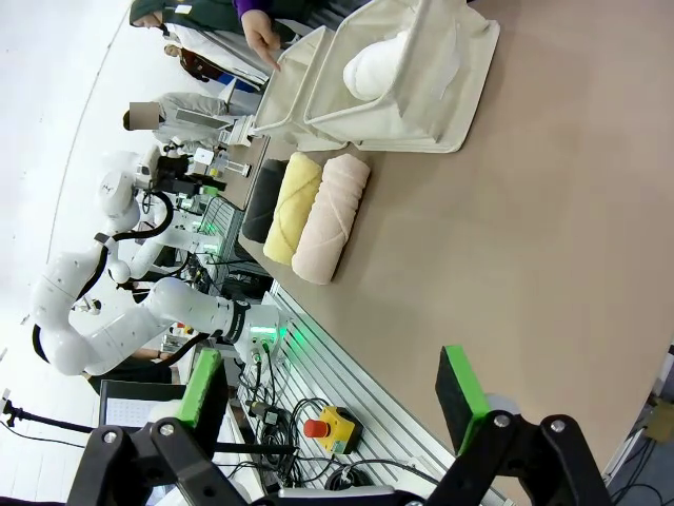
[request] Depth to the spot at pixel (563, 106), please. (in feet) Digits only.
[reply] 1.1
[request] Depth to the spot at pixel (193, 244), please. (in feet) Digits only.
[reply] 7.0
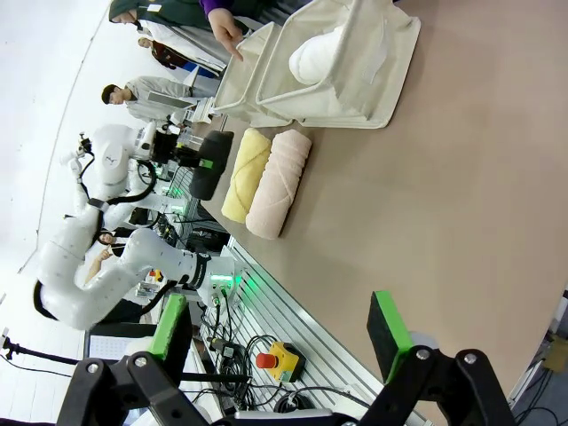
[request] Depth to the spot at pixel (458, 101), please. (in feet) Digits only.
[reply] 1.2
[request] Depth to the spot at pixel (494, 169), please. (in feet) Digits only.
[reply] 1.0
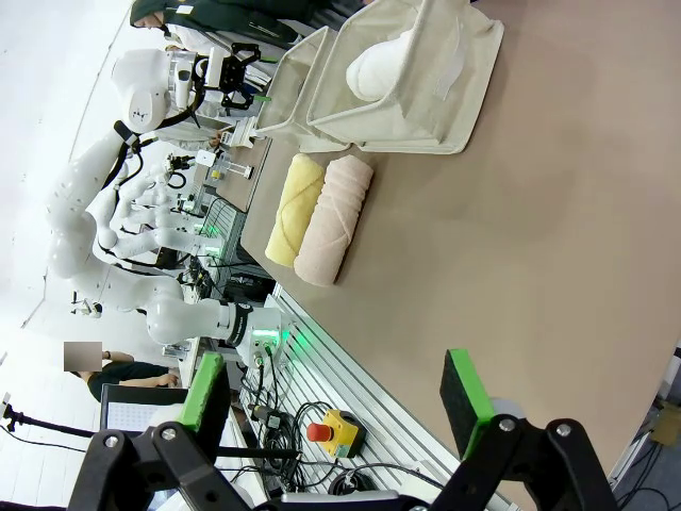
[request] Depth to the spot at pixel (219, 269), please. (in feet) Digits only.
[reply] 6.8
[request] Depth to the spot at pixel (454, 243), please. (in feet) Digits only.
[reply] 1.5
